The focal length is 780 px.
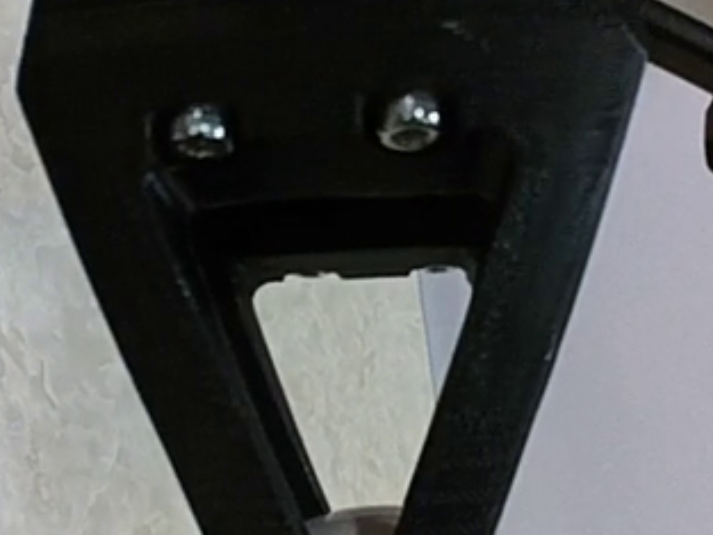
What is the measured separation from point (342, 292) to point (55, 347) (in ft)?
1.022

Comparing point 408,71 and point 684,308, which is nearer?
point 408,71

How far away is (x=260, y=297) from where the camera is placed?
0.591 m

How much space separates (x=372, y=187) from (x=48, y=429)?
378 mm

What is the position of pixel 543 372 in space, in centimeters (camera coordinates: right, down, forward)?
(1.7, 1.0, 7.0)

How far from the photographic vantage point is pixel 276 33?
64 millimetres

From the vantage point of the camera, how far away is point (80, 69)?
0.065 meters

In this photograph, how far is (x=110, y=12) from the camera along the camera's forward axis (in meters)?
0.065

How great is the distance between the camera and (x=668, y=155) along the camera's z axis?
0.714 meters

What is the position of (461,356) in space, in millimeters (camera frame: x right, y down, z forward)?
(10, 8, 70)

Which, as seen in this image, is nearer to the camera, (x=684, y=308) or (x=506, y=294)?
(x=506, y=294)

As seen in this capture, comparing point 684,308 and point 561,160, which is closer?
point 561,160

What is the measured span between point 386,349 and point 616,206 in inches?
10.46

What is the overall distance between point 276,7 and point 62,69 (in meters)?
0.020

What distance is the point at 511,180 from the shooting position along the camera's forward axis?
6.7cm

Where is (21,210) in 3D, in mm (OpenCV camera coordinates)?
(-198, -33, 430)

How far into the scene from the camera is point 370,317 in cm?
71.0

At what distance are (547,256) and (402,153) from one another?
1.6 cm

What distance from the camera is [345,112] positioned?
6.8 cm

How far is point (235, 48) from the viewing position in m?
0.065
